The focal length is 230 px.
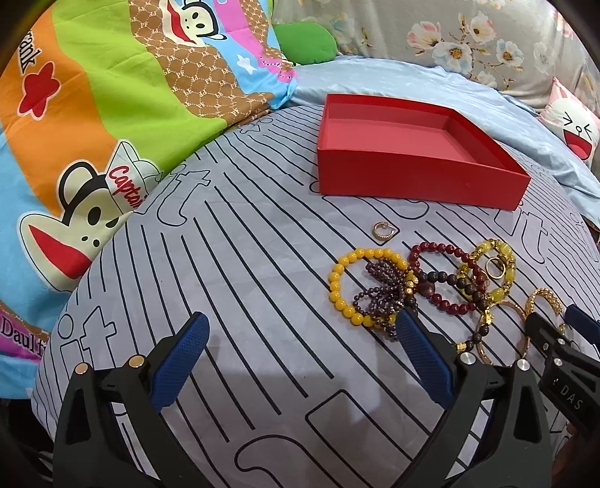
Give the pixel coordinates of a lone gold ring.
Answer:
(381,229)

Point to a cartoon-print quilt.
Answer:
(94,113)

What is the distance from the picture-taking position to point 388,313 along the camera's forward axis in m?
0.129

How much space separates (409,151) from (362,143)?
0.066m

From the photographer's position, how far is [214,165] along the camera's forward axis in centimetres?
27.1

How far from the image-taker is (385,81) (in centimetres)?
48.5

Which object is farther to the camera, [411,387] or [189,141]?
[189,141]

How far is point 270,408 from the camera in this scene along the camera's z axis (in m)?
0.105

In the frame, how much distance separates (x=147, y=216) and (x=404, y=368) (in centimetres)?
26.2

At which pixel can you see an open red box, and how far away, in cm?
(413,184), 18.9 cm

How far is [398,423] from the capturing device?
9.0cm

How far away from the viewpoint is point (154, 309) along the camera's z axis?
14.8 centimetres

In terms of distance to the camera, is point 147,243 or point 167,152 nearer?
point 147,243

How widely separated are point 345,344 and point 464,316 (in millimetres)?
89

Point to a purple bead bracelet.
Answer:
(379, 297)

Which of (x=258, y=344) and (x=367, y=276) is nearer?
(x=258, y=344)

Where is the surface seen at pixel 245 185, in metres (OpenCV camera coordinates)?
(-0.060, -0.064, 0.241)

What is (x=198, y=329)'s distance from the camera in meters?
0.103

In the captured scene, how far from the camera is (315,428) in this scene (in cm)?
9.5

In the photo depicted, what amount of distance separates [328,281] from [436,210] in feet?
0.424

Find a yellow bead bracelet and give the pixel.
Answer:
(334, 285)

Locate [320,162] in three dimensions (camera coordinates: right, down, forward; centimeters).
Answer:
(1.7, -6.9, 18.8)
